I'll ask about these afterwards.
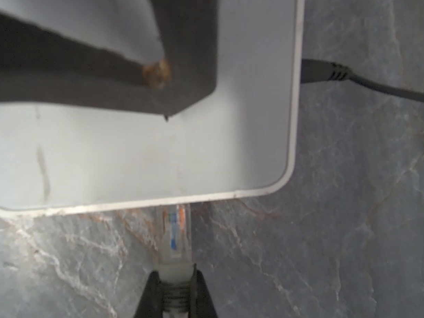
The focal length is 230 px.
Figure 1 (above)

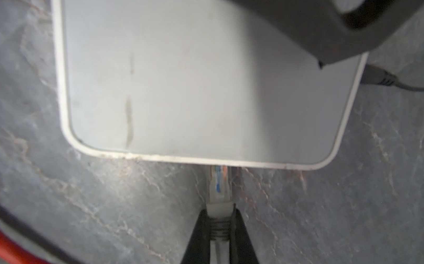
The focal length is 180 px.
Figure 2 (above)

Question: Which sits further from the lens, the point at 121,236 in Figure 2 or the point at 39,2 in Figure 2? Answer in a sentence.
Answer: I think the point at 121,236 in Figure 2.

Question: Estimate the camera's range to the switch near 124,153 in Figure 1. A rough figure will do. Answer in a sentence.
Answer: Its depth is about 7 cm.

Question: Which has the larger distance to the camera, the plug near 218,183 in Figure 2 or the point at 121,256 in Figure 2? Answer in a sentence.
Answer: I'd go with the point at 121,256 in Figure 2.

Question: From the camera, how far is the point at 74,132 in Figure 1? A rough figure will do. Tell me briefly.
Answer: About 6 cm from the camera.

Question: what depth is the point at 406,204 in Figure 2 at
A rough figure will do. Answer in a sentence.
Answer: Its depth is about 12 cm.

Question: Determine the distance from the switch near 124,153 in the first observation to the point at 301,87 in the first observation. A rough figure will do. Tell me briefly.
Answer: Close to 8 cm.

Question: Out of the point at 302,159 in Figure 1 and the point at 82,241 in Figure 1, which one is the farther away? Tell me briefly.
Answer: Looks like the point at 302,159 in Figure 1.

